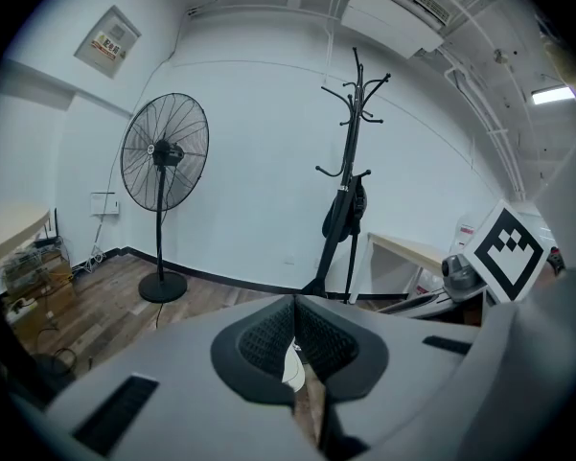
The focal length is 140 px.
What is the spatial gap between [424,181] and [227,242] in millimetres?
2365

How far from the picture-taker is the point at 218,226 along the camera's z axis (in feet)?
4.237

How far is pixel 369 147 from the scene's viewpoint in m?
1.226

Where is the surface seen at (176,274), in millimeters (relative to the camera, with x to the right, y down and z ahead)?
(-1119, 452, 1262)

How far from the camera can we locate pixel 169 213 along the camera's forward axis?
1238 millimetres

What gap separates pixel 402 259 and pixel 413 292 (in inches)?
26.36

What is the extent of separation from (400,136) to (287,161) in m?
1.368

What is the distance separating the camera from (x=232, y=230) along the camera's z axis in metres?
1.306

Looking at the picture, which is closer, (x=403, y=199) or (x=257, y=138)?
(x=257, y=138)

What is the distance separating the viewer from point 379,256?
1478 millimetres

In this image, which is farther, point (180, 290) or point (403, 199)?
point (403, 199)

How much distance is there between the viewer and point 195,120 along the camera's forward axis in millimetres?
778

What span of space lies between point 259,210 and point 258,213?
1.08 inches

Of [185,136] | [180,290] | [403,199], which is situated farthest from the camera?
[403,199]

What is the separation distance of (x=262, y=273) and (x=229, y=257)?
352mm

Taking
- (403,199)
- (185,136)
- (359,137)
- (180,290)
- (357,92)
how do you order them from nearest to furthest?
(357,92), (185,136), (180,290), (359,137), (403,199)

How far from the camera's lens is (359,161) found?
1.249 meters

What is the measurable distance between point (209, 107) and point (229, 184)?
82.2 cm

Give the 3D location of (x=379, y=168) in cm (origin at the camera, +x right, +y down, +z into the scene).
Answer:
(93.8, -64.2, 127.4)

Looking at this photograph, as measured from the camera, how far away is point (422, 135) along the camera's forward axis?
3.999 ft

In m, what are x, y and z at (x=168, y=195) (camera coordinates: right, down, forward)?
(-0.902, -0.248, 0.915)

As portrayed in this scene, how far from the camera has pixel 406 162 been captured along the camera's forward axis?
4.194 ft

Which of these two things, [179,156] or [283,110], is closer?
[179,156]
